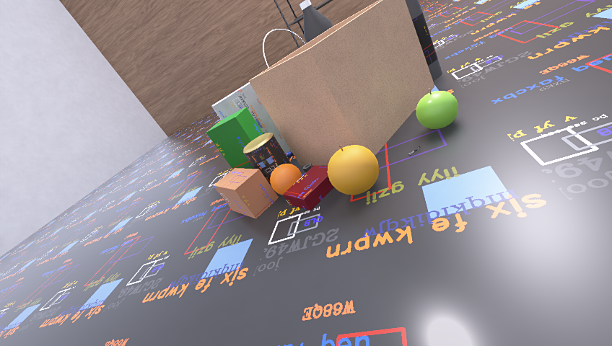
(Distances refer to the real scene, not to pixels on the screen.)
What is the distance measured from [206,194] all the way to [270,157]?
37.5 centimetres

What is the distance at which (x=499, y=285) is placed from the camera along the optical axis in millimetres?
241

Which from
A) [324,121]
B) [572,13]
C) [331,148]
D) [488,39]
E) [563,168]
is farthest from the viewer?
[488,39]

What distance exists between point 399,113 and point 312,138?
0.182 m

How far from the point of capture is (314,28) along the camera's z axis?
31.56 inches

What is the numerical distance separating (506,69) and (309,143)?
405 millimetres

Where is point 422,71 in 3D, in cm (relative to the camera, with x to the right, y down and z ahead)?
(25.6, -22.4, 63.8)

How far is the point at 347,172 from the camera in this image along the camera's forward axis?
1.376 ft

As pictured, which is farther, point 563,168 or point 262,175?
point 262,175

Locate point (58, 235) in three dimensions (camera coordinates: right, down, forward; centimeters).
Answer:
(-146.0, 36.8, 171.5)

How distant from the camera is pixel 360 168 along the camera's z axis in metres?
0.417

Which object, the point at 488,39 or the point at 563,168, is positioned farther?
the point at 488,39

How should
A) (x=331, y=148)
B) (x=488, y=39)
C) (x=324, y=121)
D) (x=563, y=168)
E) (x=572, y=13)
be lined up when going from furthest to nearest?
(x=488, y=39)
(x=572, y=13)
(x=331, y=148)
(x=324, y=121)
(x=563, y=168)

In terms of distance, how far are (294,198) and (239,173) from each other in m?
0.167

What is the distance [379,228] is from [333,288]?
97 mm

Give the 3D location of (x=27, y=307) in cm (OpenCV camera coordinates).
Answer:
(-81.0, 39.2, 84.7)

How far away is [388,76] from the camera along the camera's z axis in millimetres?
564

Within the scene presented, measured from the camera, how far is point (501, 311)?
225 mm

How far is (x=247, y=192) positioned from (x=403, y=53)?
16.55 inches

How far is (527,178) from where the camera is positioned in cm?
31.8

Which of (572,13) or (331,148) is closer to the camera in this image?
(331,148)

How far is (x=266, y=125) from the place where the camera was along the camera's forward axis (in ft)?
2.545

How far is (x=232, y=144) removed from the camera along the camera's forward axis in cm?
66.6
